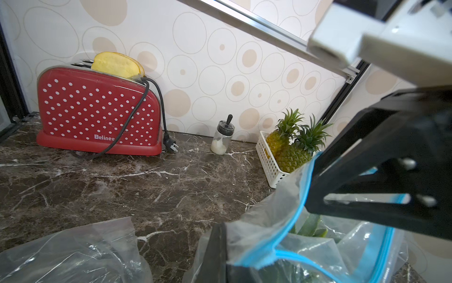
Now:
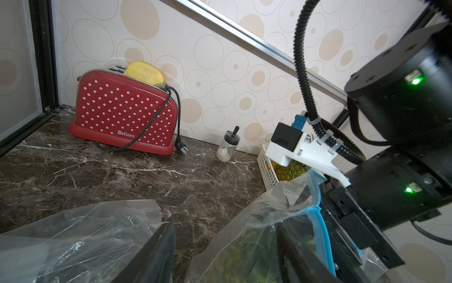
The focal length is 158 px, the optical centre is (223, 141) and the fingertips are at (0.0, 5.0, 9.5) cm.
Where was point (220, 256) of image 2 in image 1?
out of view
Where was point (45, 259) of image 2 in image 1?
out of view
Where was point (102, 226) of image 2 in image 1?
[61, 263]
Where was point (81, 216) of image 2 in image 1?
[32, 253]
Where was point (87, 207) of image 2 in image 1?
[40, 241]
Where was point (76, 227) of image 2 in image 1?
[25, 269]
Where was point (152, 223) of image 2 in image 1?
[126, 248]
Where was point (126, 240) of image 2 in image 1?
[99, 270]
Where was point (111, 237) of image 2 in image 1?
[79, 271]
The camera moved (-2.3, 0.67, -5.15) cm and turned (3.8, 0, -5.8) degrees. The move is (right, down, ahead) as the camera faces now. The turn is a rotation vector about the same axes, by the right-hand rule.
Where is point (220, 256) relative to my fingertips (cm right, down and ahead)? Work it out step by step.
In image 1: out of view, so can't triangulate
Depth by eye ≈ 17.8 cm
Right of the camera ≈ -0.3 cm
Down from the camera ≈ 12.1 cm
Offset = (right, down, depth) - fingertips = (-0.3, 12.1, 17.8) - (0.0, 5.0, 9.5) = (-0.3, 7.1, 8.3) cm
Between the fingers? no
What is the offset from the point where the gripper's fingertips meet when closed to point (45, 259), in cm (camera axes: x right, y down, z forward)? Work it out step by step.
In image 1: out of view, so can't triangulate
Depth by eye ≈ 18.1 cm
Right of the camera ≈ -20.6 cm
Down from the camera ≈ 12.7 cm
Offset = (right, down, depth) - fingertips = (-20.6, 12.7, 18.1) - (0.0, 5.0, 9.5) = (-20.6, 7.7, 8.6) cm
Between the fingers? no
